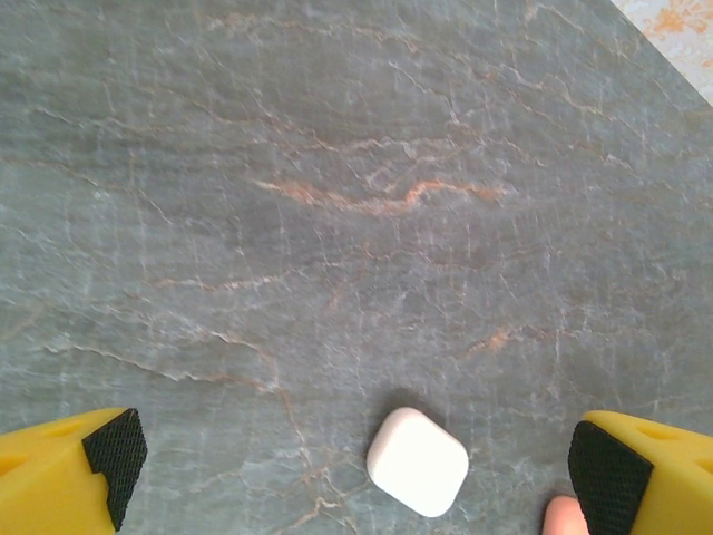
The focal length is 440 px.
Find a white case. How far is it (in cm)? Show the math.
Position in the image: (418, 461)
Opposite edges: (395, 497), (440, 427)
Size in the image = sqrt((440 - 395)^2 + (497 - 427)^2) = 83 px
Actual size ≈ 4.4 cm
Depth = focal length * actual size / size in the image = 440 * 4.4 / 83 = 23.3 cm
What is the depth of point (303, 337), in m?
0.228
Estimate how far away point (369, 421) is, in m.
0.242
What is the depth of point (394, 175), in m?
0.266
